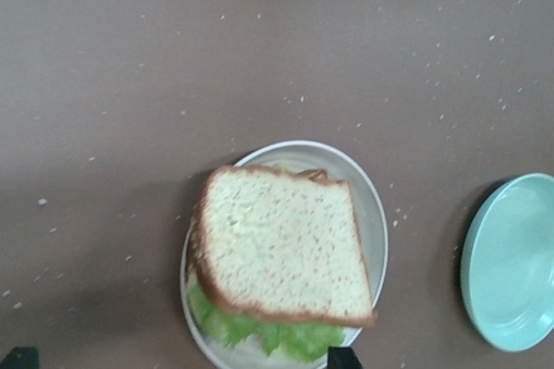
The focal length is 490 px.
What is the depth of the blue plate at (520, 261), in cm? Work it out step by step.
Physical size ~ 19.7 cm
Edge pixels: (503, 349), (538, 173)
Apparent size = sqrt((538 - 503)**2 + (349 - 173)**2) = 179 px
Depth = focal length * physical size / apparent size = 490 * 19.7 / 179 = 53.9 cm
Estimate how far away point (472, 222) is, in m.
0.514
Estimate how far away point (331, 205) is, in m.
0.382
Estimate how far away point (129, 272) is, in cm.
36.1
